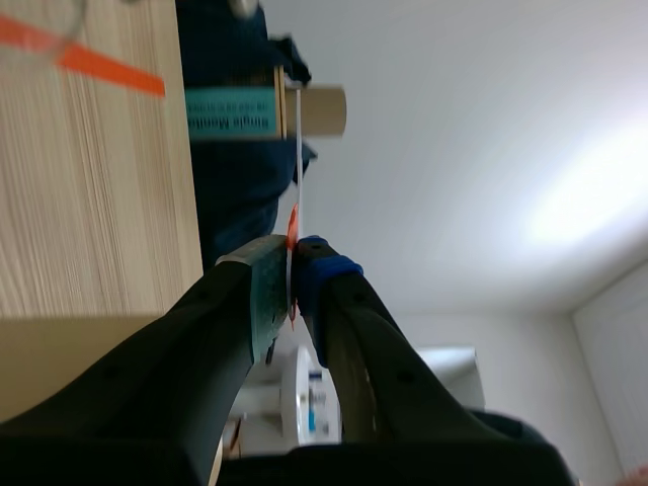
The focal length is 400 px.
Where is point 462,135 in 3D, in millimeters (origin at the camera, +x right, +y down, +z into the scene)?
(403, -323, 1210)

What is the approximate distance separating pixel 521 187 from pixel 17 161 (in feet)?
4.833

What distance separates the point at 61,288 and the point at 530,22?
1.063 meters

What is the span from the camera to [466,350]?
2.438m

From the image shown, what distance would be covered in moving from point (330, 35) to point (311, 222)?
0.823 metres

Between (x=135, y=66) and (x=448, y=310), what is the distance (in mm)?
2353

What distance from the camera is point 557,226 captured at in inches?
63.11

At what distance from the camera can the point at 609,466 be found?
2122 millimetres

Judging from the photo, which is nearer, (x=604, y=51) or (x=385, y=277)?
(x=604, y=51)

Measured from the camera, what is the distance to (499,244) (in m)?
1.755

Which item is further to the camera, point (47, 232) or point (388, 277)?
point (388, 277)

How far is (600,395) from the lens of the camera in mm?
2202

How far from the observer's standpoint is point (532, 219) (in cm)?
157.5

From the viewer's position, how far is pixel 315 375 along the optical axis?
99.30 inches

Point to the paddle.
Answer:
(300, 152)

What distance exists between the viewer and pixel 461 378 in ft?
8.617

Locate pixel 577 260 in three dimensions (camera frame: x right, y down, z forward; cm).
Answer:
(116.7, 9.5, 185.1)

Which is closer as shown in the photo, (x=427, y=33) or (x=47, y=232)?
(x=47, y=232)
